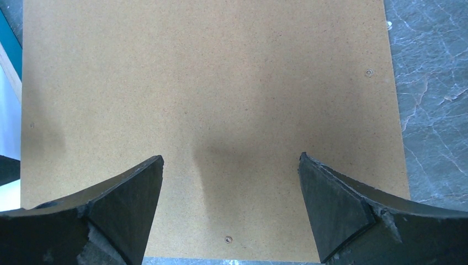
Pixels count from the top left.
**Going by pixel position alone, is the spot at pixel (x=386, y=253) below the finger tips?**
yes

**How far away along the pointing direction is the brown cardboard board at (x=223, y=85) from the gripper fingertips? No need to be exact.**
2 in

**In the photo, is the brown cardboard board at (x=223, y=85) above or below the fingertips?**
above

